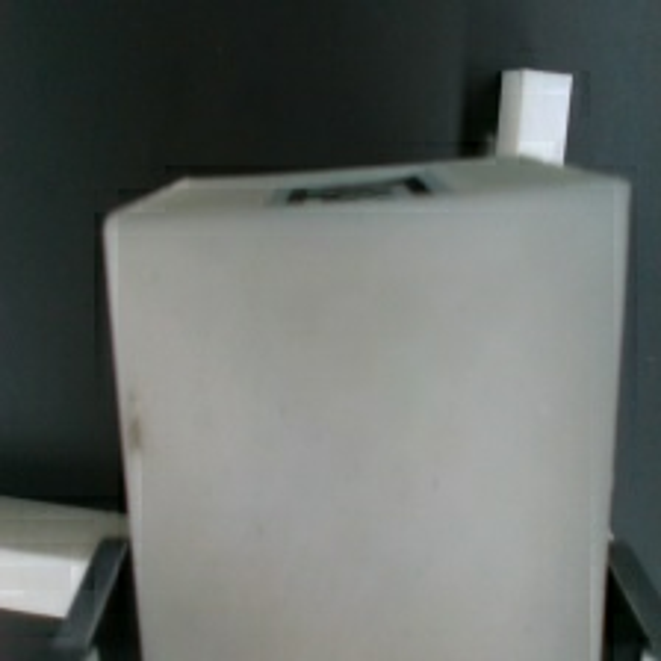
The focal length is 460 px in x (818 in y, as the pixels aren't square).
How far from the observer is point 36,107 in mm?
235

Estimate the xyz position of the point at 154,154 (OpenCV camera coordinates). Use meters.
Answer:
(-0.092, -0.049, 0.237)

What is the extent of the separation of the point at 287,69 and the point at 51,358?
157mm

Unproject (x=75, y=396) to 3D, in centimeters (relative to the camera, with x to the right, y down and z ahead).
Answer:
(-14.4, 2.2, 25.9)

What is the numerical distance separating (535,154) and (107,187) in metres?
0.207

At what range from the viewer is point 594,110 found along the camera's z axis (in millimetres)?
228

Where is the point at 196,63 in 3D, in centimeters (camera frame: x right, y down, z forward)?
(-6.8, -7.3, 23.0)

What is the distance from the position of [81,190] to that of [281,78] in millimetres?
109

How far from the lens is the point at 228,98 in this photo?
0.232 meters

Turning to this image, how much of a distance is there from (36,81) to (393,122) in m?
0.179

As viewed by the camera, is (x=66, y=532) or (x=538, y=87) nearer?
(x=538, y=87)

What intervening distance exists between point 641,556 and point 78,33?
0.338m

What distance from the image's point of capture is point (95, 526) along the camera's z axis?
261 millimetres

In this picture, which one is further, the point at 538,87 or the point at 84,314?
the point at 84,314

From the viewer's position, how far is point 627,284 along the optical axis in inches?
9.48

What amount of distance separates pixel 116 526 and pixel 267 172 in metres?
0.142

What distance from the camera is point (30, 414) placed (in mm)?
262

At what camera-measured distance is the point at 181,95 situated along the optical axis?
233mm

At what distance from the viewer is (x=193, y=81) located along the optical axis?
231mm

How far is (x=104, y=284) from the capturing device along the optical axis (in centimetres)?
24.9
